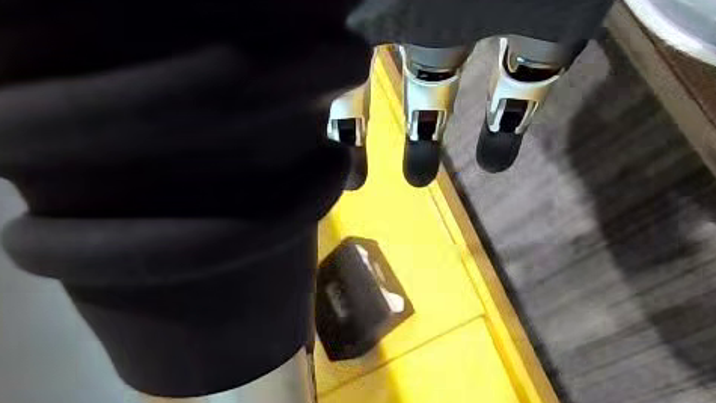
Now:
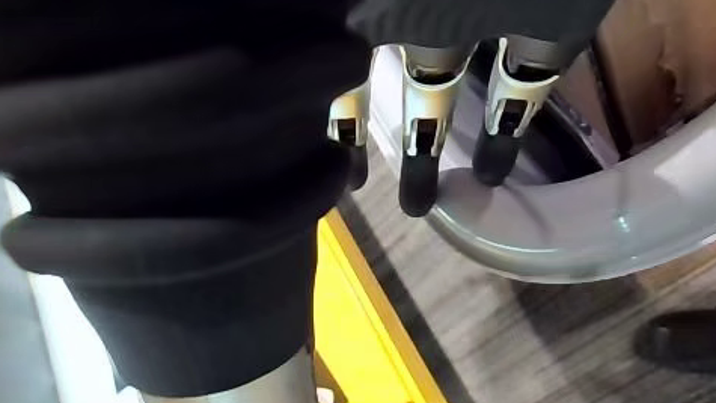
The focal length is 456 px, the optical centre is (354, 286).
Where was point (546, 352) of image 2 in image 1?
[624, 286]
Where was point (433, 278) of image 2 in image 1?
[507, 202]
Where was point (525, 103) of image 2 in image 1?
on the gripper
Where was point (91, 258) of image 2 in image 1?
on the gripper
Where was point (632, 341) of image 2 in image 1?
out of view
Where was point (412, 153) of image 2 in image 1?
on the gripper
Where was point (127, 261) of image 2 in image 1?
on the gripper
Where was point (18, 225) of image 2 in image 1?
on the gripper
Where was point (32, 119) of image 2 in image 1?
on the gripper
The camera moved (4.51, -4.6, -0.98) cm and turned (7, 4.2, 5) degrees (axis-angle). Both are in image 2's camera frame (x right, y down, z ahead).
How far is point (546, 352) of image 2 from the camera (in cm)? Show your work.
In image 1: (624, 286)
Lens distortion: small
With the camera's turn undone = (624, 286) rotated by (-7, -4.2, -5) degrees = (583, 319)
Disparity in x = 583 - 546 = 37 px
Pixels from centre = 583 - 354 = 229 px
Depth = (focal length * move right - pixels from centre * move ahead) / disparity = (456 * 4.51 - 229 * (-0.98)) / 37 = (2056.56 - (-224.42)) / 37 = 2280.98 / 37 = 61.6 cm
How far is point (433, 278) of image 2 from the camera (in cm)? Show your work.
In image 1: (507, 202)
Lens distortion: small
With the camera's turn undone = (507, 202) rotated by (-7, -4.2, -5) degrees = (463, 249)
Disparity in x = 463 - 433 = 30 px
Pixels from centre = 463 - 354 = 109 px
Depth = (focal length * move right - pixels from centre * move ahead) / disparity = (456 * 4.51 - 109 * (-0.98)) / 30 = (2056.56 - (-106.82)) / 30 = 2163.38 / 30 = 72.1 cm
